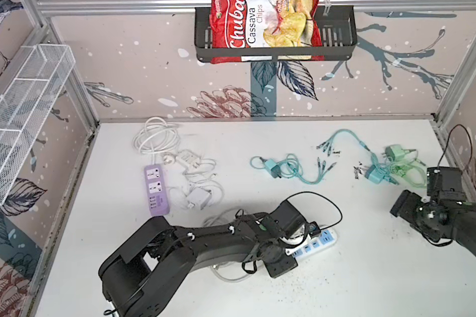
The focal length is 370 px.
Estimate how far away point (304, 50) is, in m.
0.913
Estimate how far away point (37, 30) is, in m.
0.978
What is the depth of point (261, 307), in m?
0.855
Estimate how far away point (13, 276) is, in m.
0.867
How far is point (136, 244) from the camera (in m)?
0.513
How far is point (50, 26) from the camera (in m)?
0.998
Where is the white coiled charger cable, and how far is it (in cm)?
(161, 137), 118.7 cm
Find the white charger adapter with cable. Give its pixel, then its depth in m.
(203, 190), 1.034 m
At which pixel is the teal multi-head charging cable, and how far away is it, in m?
(327, 146), 1.163 m
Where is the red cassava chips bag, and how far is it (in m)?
(240, 17), 0.907 m
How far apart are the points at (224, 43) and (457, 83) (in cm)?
77.6
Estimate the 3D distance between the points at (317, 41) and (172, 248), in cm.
65.6
